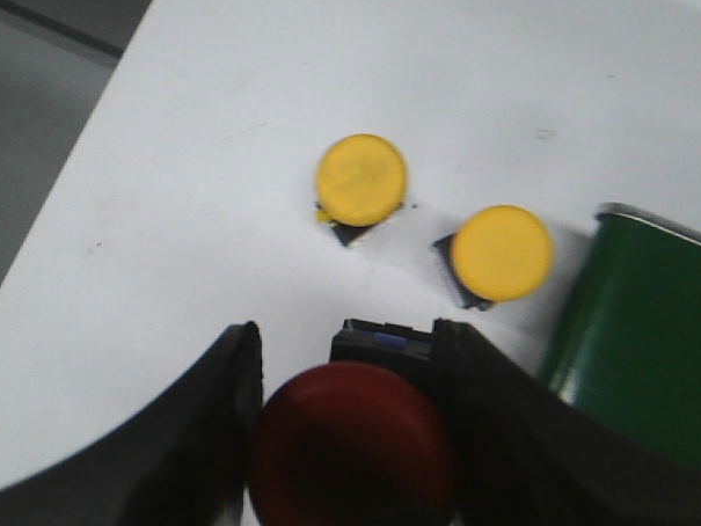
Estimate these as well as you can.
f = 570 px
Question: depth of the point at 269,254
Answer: 11.9 in.

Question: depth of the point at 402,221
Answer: 11.9 in.

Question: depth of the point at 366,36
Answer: 12.3 in.

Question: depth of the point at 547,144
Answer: 11.9 in.

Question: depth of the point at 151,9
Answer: 12.5 in.

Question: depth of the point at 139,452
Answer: 2.9 in.

